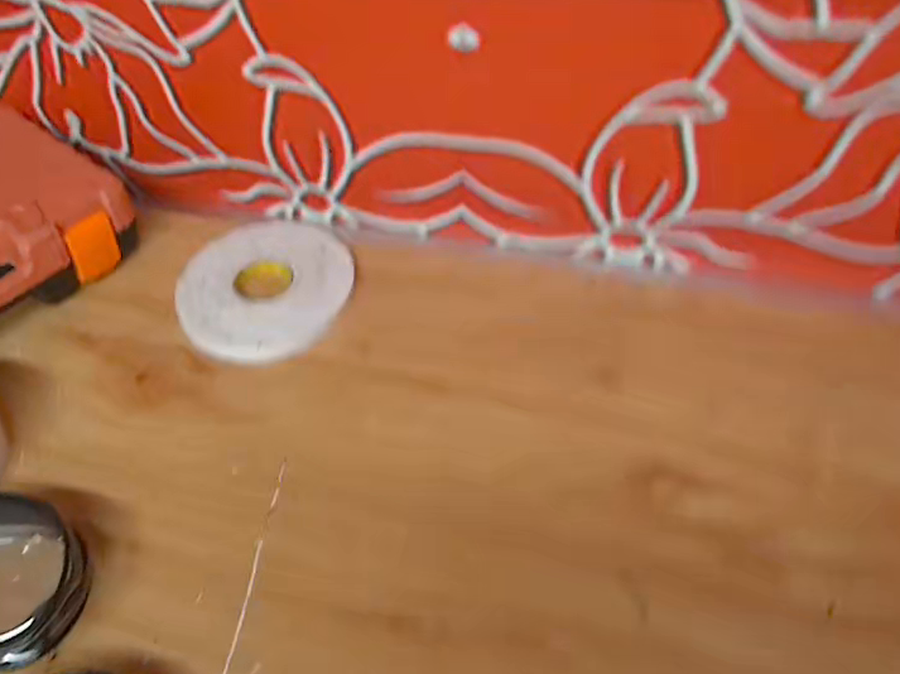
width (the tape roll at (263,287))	12.2 centimeters.
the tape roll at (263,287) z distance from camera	59.2 centimeters.
